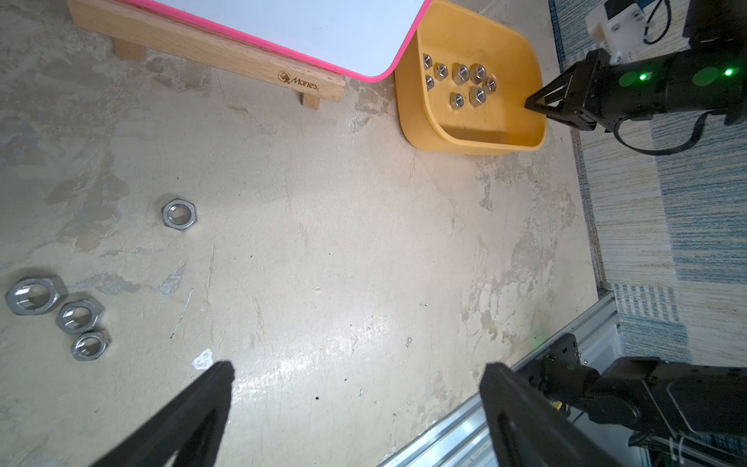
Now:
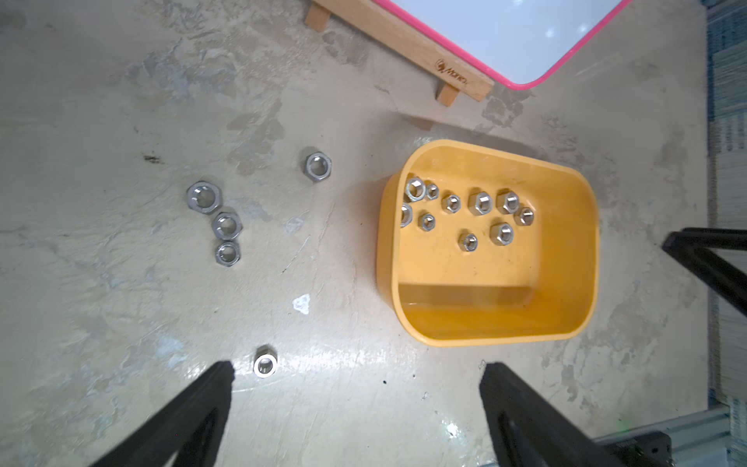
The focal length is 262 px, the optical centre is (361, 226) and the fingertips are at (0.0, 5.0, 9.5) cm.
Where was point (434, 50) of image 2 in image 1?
[271, 64]
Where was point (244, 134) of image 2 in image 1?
[72, 205]
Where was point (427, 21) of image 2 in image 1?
[253, 34]
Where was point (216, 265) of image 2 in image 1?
[79, 362]
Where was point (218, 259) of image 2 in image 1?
[77, 357]
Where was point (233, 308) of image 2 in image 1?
[118, 398]
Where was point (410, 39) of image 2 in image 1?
[239, 57]
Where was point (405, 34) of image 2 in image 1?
[231, 53]
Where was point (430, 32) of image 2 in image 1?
[262, 44]
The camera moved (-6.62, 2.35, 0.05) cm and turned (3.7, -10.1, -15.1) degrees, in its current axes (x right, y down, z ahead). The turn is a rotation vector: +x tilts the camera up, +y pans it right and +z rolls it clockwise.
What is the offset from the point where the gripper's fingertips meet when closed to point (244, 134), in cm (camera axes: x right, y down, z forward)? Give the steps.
Match in image 1: (72, 205)
Lens distortion: small
Corrected for the turn = (72, 205) rotated by (-3.7, 10.1, 15.1) degrees = (171, 166)
Parallax in x = 171 - 244 = -73 px
Pixels from centre = 171 - 361 = -190 px
Depth = (focal length × move right - pixels from centre × move ahead) / parallax = (262 × (-6.62) - (-190) × 0.05) / (-73) = (-1734.44 - (-9.5)) / (-73) = -1724.94 / (-73) = 23.6 cm
Right of the camera ≈ -10.6 cm
Down from the camera ≈ -7.7 cm
Offset = (right, down, depth) - fingertips = (-10.6, -7.7, 23.6) - (0.0, 5.0, 9.5) = (-10.6, -12.7, 14.1) cm
Between the fingers? no
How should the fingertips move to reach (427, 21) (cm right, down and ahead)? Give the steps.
Match in image 1: (253, 34)
Lens distortion: small
Corrected for the turn = (253, 34) rotated by (-3.7, 10.1, 15.1) degrees = (353, 51)
Parallax in x = 353 - 427 = -74 px
Pixels from centre = 353 - 361 = -8 px
Depth = (focal length × move right - pixels from centre × move ahead) / parallax = (262 × (-6.62) - (-8) × 0.05) / (-74) = (-1734.44 - (-0.4)) / (-74) = -1734.04 / (-74) = 23.4 cm
Right of the camera ≈ 5.9 cm
Down from the camera ≈ -17.2 cm
Offset = (right, down, depth) - fingertips = (5.9, -17.2, 23.4) - (0.0, 5.0, 9.5) = (5.9, -22.2, 13.9) cm
Between the fingers? no
